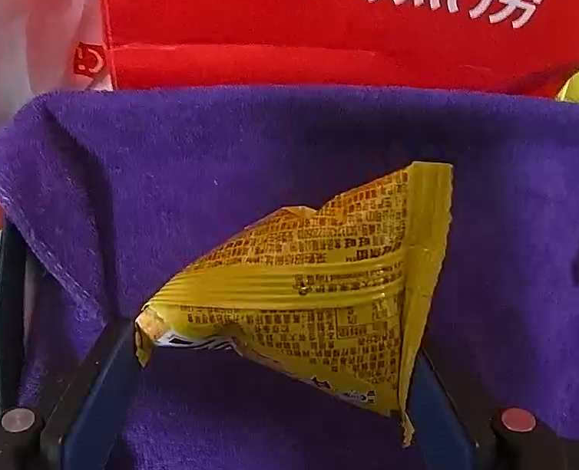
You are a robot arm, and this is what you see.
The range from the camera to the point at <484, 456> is 7 cm.
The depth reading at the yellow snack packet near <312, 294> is 10 cm.
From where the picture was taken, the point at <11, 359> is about 12 cm away.
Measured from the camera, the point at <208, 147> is 18 cm away.
